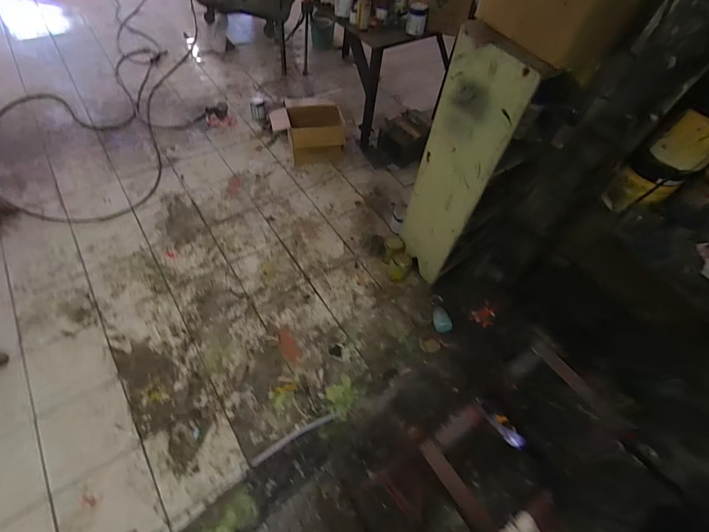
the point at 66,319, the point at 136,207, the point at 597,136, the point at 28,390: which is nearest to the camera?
the point at 597,136

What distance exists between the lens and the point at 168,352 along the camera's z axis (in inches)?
62.27

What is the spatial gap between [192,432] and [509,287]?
5.269 ft

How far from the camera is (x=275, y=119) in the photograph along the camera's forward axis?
2.43 m

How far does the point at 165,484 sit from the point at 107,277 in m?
1.09

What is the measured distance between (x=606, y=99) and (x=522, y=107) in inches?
12.10

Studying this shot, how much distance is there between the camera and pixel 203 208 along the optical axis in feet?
7.15

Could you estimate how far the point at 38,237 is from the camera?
194.7cm

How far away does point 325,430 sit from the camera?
1.44 metres

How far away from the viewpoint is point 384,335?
5.703 feet

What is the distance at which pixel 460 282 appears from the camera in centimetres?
189.8

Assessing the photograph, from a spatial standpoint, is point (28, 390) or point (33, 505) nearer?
point (33, 505)

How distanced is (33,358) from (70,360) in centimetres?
16.0

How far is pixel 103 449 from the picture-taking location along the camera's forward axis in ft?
4.38

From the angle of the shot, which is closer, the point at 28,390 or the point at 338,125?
the point at 28,390

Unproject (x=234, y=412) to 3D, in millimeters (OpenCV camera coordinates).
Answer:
(-505, 619, 1454)

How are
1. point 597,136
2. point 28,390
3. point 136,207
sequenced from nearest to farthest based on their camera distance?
point 597,136 → point 28,390 → point 136,207

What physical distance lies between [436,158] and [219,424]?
1440 millimetres

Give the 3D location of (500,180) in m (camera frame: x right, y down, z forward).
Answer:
(0.706, -0.414, 1.668)

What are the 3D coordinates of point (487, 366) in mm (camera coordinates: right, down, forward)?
(635, 481, 1645)

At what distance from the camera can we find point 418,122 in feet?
8.60

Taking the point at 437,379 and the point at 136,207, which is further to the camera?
the point at 136,207

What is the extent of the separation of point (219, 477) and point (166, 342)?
2.141ft
